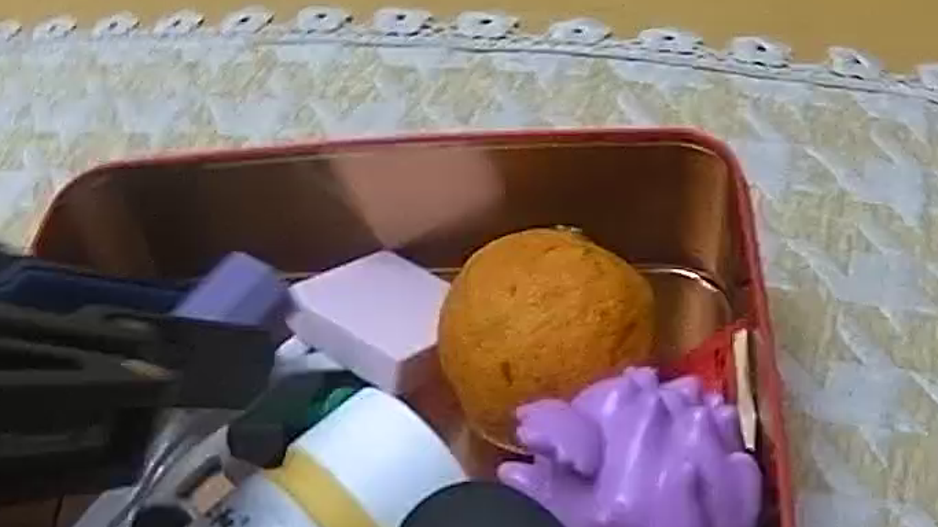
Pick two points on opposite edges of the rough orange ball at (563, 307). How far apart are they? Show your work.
True size ~ 5.1 cm
Edges: (442, 385), (631, 265)
Size in pixels = sqrt((631 - 442)**2 + (385 - 265)**2) = 224 px
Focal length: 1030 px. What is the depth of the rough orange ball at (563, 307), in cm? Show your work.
Depth = focal length * true size / size in pixels = 1030 * 5.1 / 224 = 23.5 cm
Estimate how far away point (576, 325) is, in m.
0.223
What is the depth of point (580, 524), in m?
0.190
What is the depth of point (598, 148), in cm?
25.4
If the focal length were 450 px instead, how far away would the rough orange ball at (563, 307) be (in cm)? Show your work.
Depth = focal length * true size / size in pixels = 450 * 5.1 / 224 = 10.2 cm
